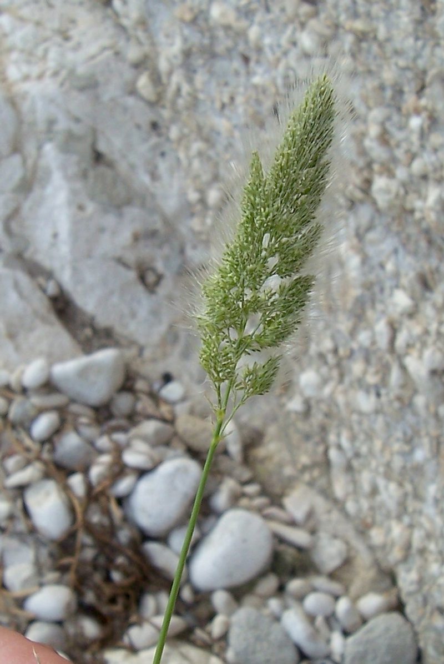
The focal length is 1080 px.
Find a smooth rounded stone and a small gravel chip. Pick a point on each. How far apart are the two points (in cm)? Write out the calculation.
Smooth rounded stone: pixel (231, 552), depth ≈ 55.9 cm
Small gravel chip: pixel (48, 508), depth ≈ 56.0 cm
Difference across the image ≈ 9.8 cm
Depth difference = 56.0 - 55.9 = 0.1 cm
Distance = sqrt(difference across the image^2 + depth difference^2) = sqrt(9.8^2 + 0.1^2) = 9.8 cm
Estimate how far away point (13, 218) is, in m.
0.64
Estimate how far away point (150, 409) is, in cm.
62.3
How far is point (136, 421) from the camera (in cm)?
61.7
